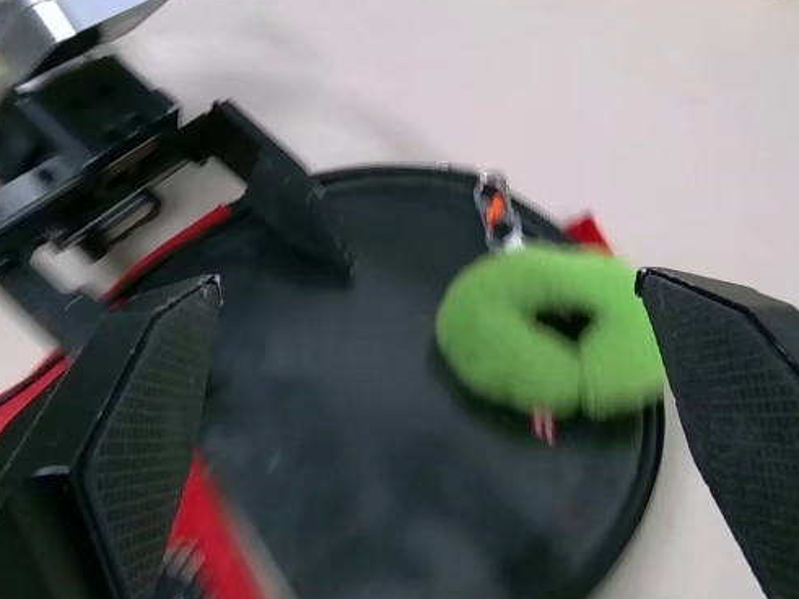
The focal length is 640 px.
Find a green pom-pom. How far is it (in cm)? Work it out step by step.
Location: (511, 360)
Endpoints: (550, 244), (550, 409)
Span in pixels = 409 - 244 = 165 px
Real span ≈ 5.2 cm
Depth = focal length · real span / span in pixels = 640 · 5.2 / 165 = 20.2 cm
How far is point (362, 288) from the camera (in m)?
0.225
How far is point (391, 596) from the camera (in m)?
0.170
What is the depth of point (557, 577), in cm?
17.4
